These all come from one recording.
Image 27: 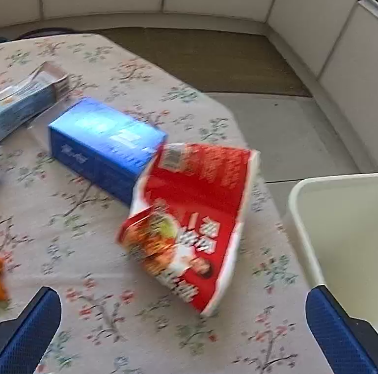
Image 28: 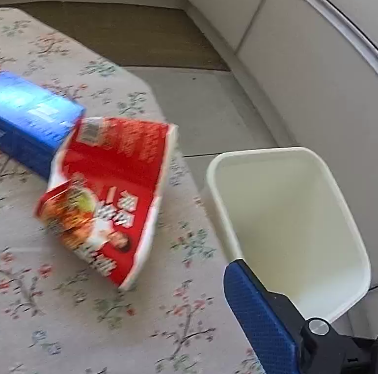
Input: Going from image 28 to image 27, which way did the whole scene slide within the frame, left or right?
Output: right
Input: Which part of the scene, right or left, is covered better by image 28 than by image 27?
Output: right
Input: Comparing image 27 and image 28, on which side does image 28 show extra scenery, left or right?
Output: right
